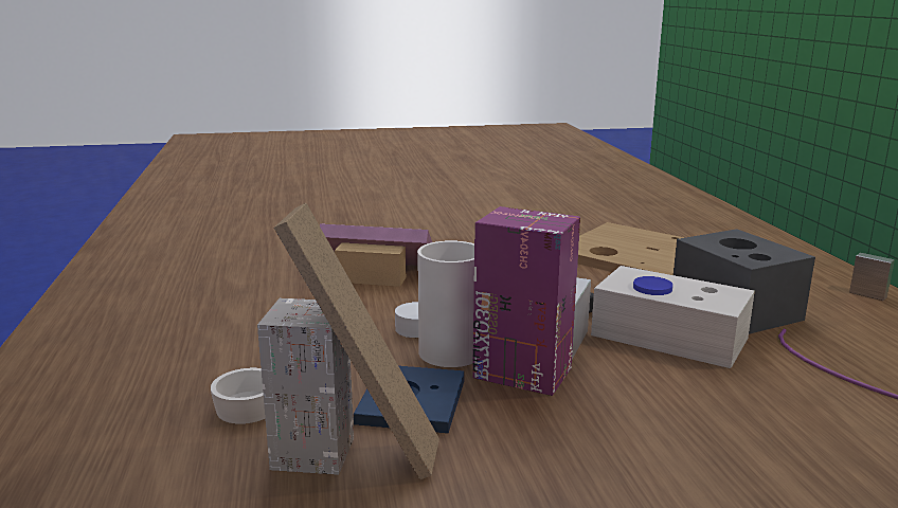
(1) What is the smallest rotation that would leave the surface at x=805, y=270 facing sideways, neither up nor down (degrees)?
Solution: 0 deg
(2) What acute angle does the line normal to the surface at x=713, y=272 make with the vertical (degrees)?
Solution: 90 deg
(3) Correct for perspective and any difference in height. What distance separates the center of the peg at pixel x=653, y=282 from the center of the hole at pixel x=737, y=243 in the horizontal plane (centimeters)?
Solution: 15.0 cm
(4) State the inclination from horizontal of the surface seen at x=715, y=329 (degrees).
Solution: 90 deg
